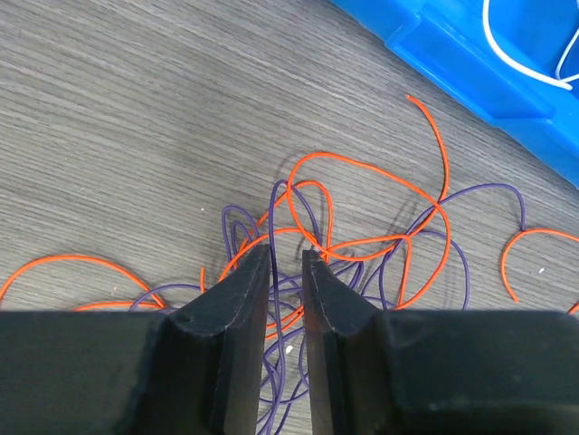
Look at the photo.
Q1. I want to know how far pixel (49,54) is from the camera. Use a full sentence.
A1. Seen from the camera, pixel (49,54) lies at a depth of 15.8 centimetres.

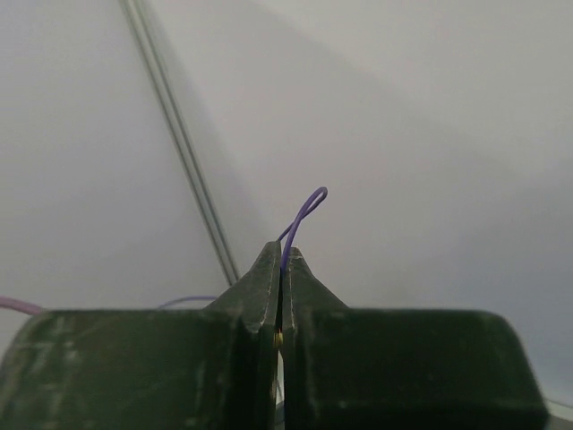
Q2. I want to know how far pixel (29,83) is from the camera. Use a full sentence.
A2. Seen from the camera, pixel (29,83) lies at a depth of 54.0 centimetres.

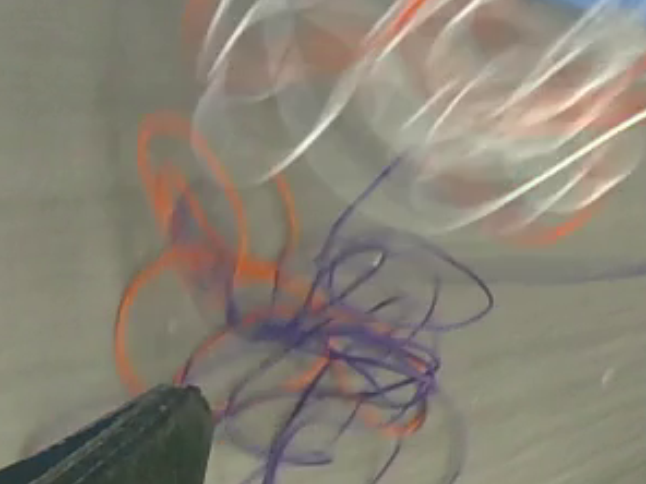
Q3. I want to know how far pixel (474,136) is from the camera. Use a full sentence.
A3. Seen from the camera, pixel (474,136) lies at a depth of 49.2 centimetres.

